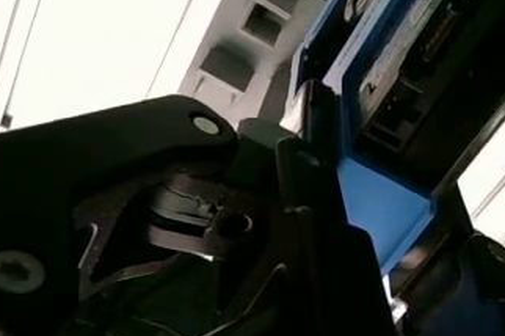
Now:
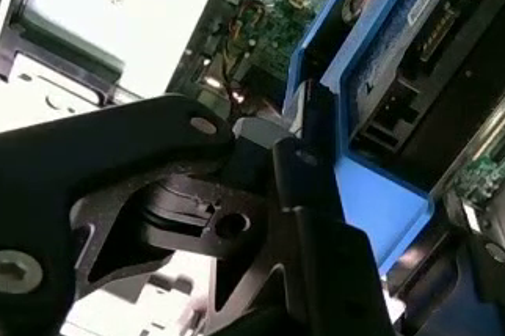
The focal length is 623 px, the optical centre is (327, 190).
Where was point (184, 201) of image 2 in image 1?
moved
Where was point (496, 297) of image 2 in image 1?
on the gripper
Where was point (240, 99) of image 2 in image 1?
out of view
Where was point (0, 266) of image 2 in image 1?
on the gripper
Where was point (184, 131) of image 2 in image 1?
on the gripper
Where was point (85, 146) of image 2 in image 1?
on the gripper
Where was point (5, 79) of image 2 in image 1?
out of view
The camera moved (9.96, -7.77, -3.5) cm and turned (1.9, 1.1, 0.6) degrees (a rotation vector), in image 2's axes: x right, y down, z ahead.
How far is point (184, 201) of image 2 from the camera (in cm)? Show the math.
In image 1: it moved, so can't triangulate
Depth: about 10.5 cm
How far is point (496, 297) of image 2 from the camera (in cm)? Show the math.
In image 1: it moves with the camera, so can't triangulate
Depth: about 11.3 cm
